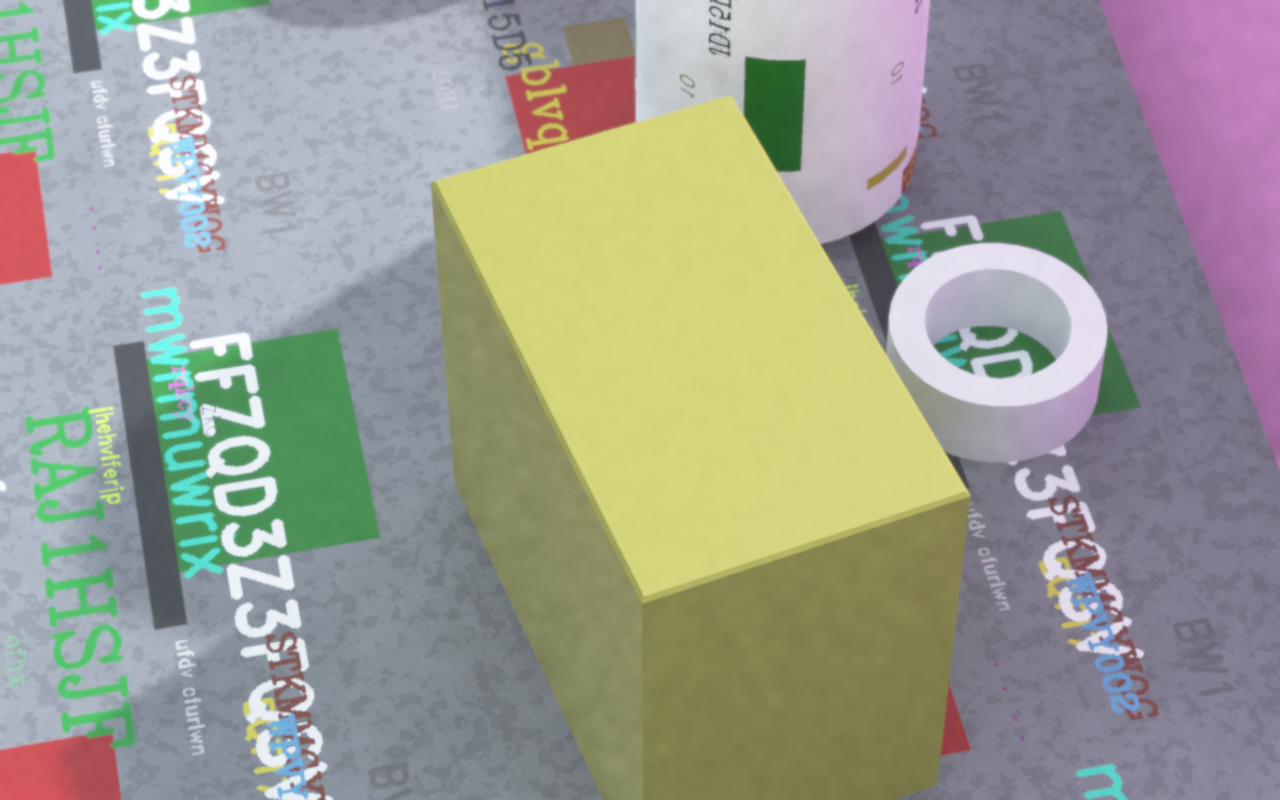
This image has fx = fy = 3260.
- distance from camera to the point at (x=962, y=524): 58.7 cm
- closer to camera (the point at (x=945, y=449) vs the box near (x=697, y=469)): the box near (x=697, y=469)
- viewer distance to the point at (x=70, y=162): 76.7 cm
- camera range to the point at (x=326, y=573): 68.9 cm
- the point at (x=504, y=190) distance from lens: 62.9 cm
- the point at (x=695, y=342) z distance from camera: 60.4 cm
- real distance the point at (x=945, y=449) to the box near (x=697, y=469): 13.6 cm
